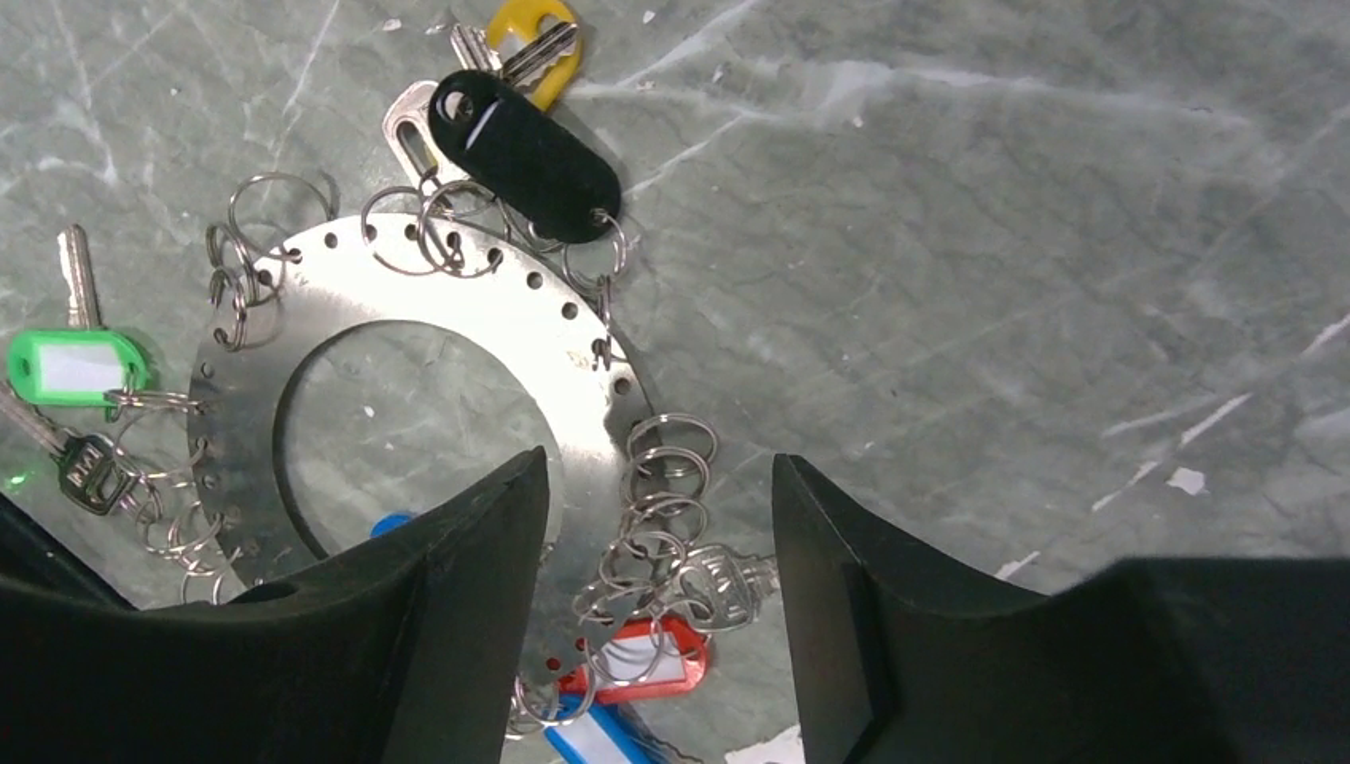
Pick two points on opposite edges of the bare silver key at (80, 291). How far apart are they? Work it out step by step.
Actual size ~ 2.9 cm
Opposite edges: (72, 225), (85, 329)
Size in pixels = sqrt((85 - 72)**2 + (329 - 225)**2) = 105 px
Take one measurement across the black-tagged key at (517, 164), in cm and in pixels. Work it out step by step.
Actual size ~ 2.1 cm
Opposite edges: (495, 191), (553, 121)
Size in pixels = sqrt((553 - 495)**2 + (191 - 121)**2) = 91 px
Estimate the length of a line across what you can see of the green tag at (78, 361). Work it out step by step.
Actual size ~ 2.3 cm
Opposite edges: (78, 330), (78, 405)
Size in pixels = 405 - 330 = 75 px
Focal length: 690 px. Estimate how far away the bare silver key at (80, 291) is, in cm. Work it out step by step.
Depth = focal length * actual size / size in pixels = 690 * 2.9 / 105 = 19.1 cm
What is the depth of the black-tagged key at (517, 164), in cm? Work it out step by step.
Depth = focal length * actual size / size in pixels = 690 * 2.1 / 91 = 15.9 cm
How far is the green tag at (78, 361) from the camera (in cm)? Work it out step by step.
Depth = focal length * actual size / size in pixels = 690 * 2.3 / 75 = 21.2 cm
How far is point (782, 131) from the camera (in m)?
0.15
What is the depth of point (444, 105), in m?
0.16
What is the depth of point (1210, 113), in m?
0.14
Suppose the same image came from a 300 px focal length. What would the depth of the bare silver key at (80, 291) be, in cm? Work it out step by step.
Depth = focal length * actual size / size in pixels = 300 * 2.9 / 105 = 8.3 cm
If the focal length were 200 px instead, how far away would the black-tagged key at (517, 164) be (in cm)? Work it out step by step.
Depth = focal length * actual size / size in pixels = 200 * 2.1 / 91 = 4.6 cm
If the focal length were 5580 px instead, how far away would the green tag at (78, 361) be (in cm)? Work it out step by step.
Depth = focal length * actual size / size in pixels = 5580 * 2.3 / 75 = 171.1 cm
